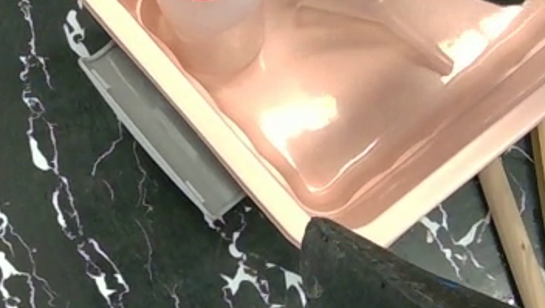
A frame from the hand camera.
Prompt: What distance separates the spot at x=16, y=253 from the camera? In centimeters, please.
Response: about 43.9 cm

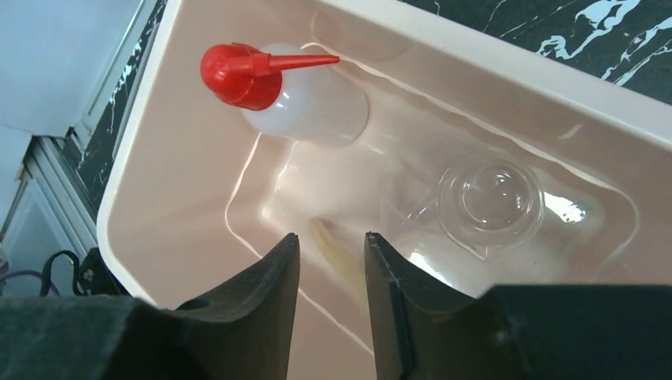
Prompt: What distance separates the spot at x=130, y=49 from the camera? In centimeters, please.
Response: about 44.4 cm

